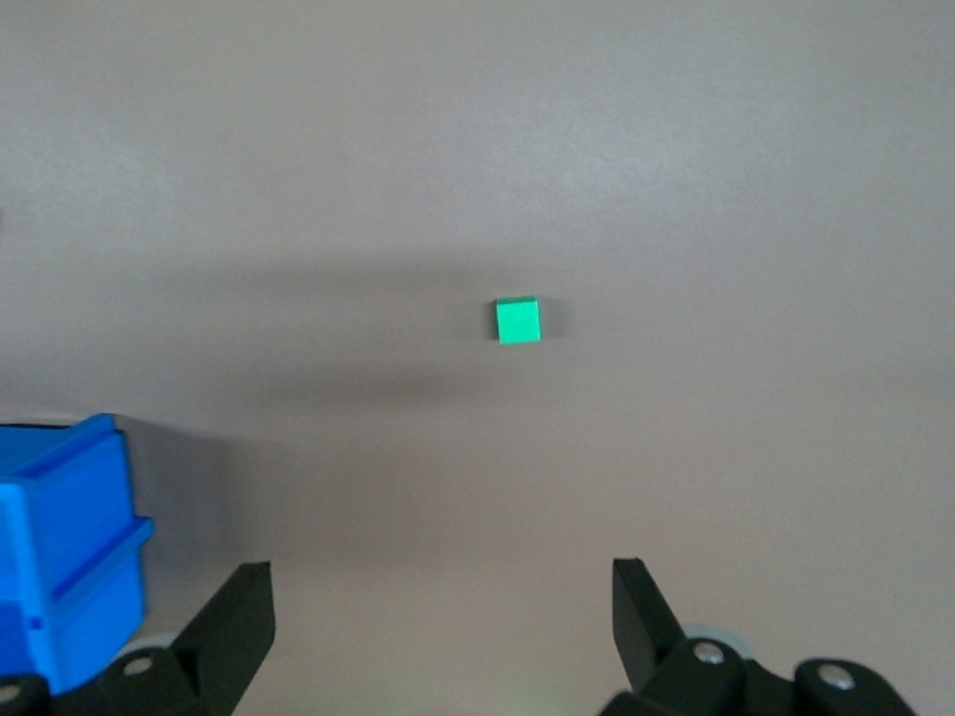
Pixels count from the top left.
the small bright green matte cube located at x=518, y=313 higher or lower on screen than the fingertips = Higher.
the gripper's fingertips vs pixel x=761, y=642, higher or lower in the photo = Higher.
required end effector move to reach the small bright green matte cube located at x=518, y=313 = Right by 5 centimetres, up by 6 centimetres and forward by 35 centimetres.
